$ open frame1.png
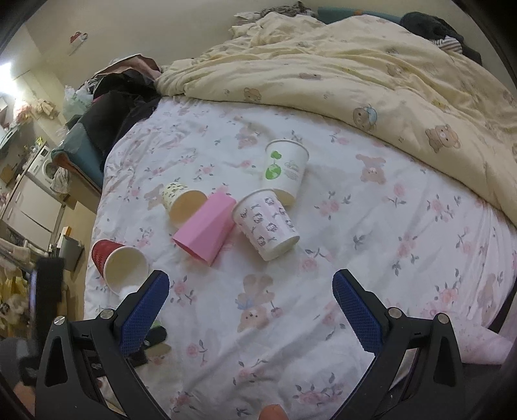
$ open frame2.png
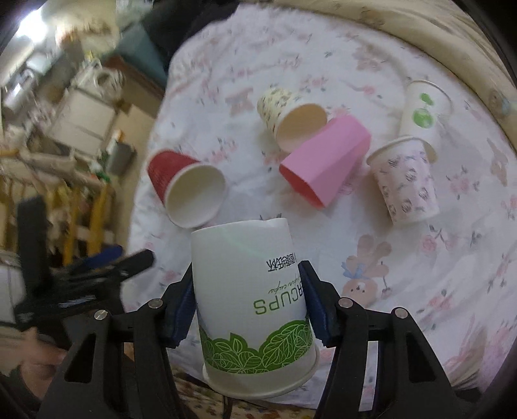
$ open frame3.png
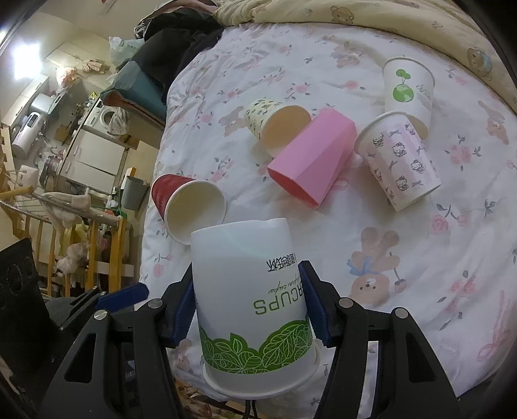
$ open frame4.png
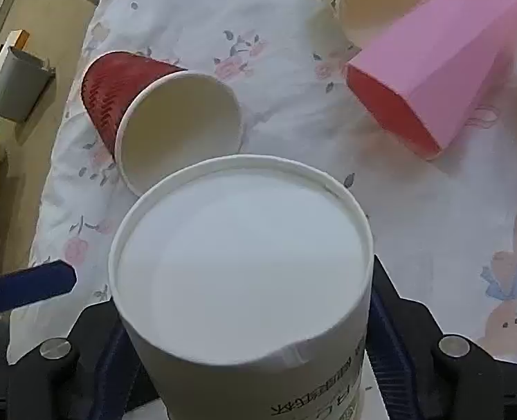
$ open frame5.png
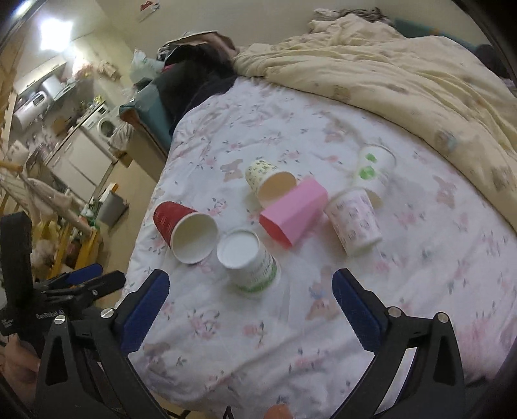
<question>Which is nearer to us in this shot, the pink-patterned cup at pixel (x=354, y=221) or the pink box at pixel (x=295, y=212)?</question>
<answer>Out of the pink-patterned cup at pixel (x=354, y=221) and the pink box at pixel (x=295, y=212), closest to the camera is the pink-patterned cup.</answer>
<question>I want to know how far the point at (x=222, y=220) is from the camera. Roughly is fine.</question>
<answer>Along the camera's viewing axis, the point at (x=222, y=220) is 357 mm out.</answer>
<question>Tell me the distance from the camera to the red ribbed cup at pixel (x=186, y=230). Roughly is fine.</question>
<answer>The distance between the camera and the red ribbed cup at pixel (x=186, y=230) comes out to 302 mm.</answer>
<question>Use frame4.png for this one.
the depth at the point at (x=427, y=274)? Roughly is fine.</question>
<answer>The point at (x=427, y=274) appears at a camera distance of 201 mm.</answer>
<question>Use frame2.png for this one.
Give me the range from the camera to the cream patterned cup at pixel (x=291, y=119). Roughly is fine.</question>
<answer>The camera sees the cream patterned cup at pixel (x=291, y=119) at a depth of 189 mm.</answer>
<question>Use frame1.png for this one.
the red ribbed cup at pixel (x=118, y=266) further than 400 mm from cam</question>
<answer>No.</answer>
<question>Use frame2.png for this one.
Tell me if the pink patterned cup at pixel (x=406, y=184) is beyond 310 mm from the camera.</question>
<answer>No.</answer>
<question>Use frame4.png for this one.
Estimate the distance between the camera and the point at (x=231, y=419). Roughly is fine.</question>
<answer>Judging by eye, the point at (x=231, y=419) is 89 mm from the camera.</answer>
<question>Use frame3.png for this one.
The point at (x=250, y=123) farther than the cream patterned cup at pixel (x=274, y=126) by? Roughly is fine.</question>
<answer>The difference in camera distance, the point at (x=250, y=123) minus the cream patterned cup at pixel (x=274, y=126), is 34 mm.</answer>
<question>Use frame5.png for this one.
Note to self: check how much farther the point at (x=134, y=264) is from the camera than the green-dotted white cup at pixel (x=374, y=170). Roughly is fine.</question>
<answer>The depth gap between the green-dotted white cup at pixel (x=374, y=170) and the farther point at (x=134, y=264) is 109 mm.</answer>
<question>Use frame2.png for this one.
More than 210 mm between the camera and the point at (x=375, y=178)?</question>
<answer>No.</answer>
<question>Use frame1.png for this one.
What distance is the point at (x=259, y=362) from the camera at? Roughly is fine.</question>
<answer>The z-distance from the camera to the point at (x=259, y=362) is 177 mm.</answer>
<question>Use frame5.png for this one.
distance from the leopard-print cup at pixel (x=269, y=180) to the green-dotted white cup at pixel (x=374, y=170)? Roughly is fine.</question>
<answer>The distance separating the leopard-print cup at pixel (x=269, y=180) and the green-dotted white cup at pixel (x=374, y=170) is roughly 158 mm.</answer>
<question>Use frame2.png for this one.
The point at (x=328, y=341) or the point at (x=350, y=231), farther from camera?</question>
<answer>Of the point at (x=328, y=341) and the point at (x=350, y=231), the camera is farther from the point at (x=350, y=231).</answer>
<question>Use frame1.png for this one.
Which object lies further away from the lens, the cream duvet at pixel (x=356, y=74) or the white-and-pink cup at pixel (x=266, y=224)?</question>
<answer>Ranking the cream duvet at pixel (x=356, y=74) and the white-and-pink cup at pixel (x=266, y=224) by depth, the farther comes out as the cream duvet.</answer>
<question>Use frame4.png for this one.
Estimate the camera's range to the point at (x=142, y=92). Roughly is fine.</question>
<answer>The distance between the lens and the point at (x=142, y=92) is 219 mm.</answer>
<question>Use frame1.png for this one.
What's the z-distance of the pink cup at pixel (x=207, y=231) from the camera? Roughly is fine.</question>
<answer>Seen from the camera, the pink cup at pixel (x=207, y=231) lies at a depth of 257 mm.</answer>
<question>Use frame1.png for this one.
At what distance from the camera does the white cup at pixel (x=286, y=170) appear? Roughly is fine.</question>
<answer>The distance between the lens and the white cup at pixel (x=286, y=170) is 266 mm.</answer>
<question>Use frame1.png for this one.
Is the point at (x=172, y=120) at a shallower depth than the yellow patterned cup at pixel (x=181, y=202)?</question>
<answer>No.</answer>
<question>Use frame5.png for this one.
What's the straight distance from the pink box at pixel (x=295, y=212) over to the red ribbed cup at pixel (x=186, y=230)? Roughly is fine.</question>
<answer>The pink box at pixel (x=295, y=212) and the red ribbed cup at pixel (x=186, y=230) are 170 mm apart.</answer>
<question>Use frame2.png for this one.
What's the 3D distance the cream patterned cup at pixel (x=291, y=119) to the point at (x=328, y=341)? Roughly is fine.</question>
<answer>The estimated distance from the point at (x=328, y=341) to the cream patterned cup at pixel (x=291, y=119) is 197 mm.</answer>
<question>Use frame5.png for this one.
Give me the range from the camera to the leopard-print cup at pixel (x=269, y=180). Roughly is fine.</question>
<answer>In camera coordinates, the leopard-print cup at pixel (x=269, y=180) has a depth of 290 mm.</answer>
